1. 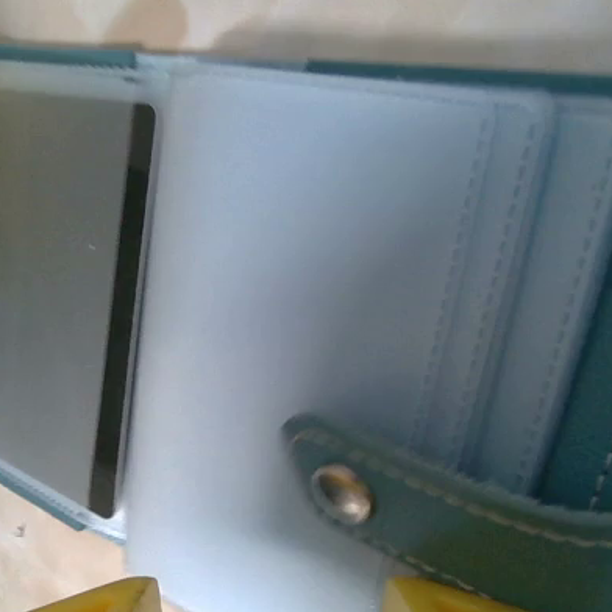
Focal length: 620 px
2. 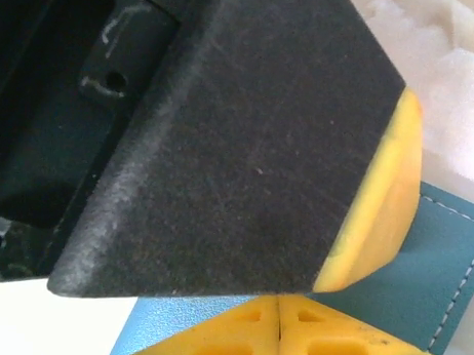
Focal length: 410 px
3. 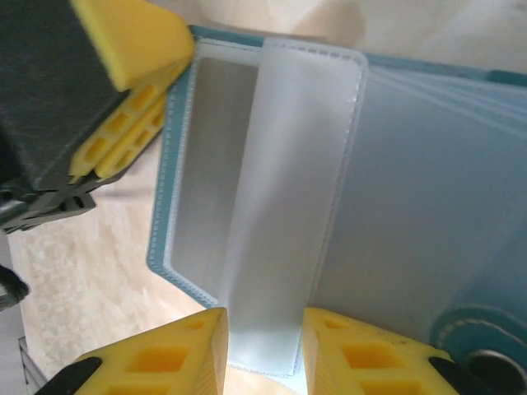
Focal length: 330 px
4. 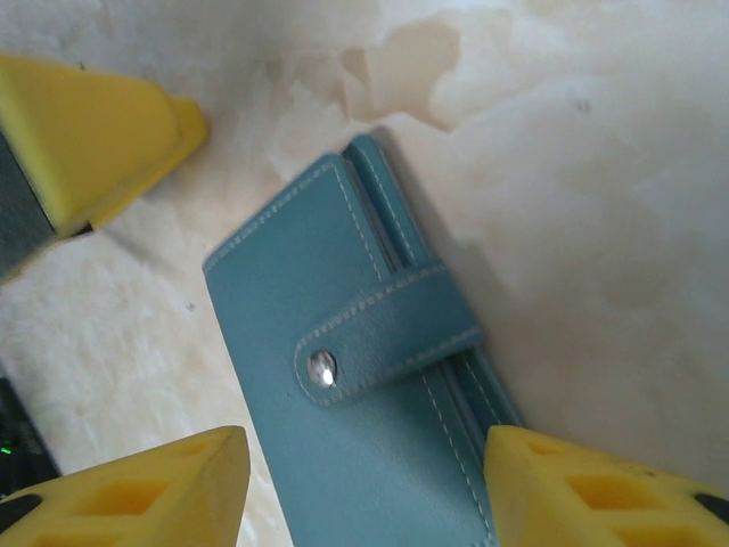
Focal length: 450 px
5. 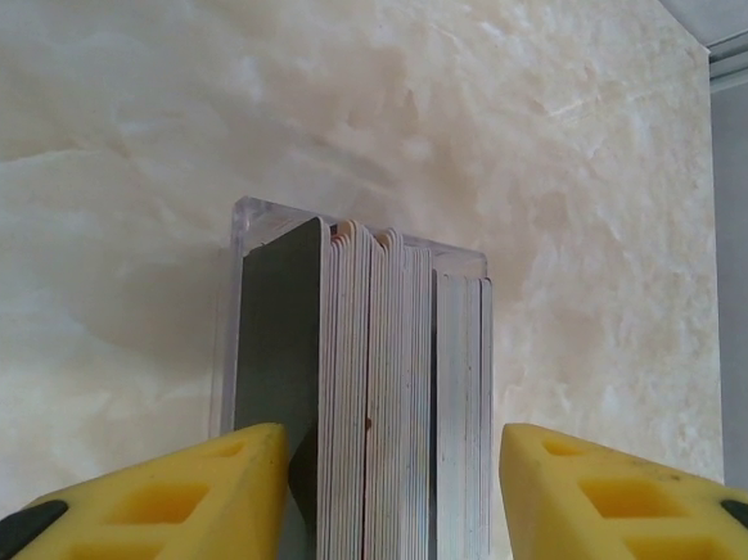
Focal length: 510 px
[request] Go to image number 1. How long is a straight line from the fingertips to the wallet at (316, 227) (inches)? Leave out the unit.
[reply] 2.2
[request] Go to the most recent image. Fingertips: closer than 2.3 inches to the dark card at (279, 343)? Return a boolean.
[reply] true
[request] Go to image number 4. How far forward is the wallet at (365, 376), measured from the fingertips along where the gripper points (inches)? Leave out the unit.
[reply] 0.7
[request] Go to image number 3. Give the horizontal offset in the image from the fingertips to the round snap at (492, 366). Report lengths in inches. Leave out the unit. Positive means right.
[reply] 1.9
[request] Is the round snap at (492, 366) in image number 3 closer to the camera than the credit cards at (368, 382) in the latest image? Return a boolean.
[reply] true
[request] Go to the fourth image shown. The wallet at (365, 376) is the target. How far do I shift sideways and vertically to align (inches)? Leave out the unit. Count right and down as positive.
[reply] (0.0, -0.2)
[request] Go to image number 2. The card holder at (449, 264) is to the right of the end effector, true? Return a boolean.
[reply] true
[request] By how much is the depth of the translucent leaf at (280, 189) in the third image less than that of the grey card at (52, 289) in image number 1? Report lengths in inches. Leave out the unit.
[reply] 1.5
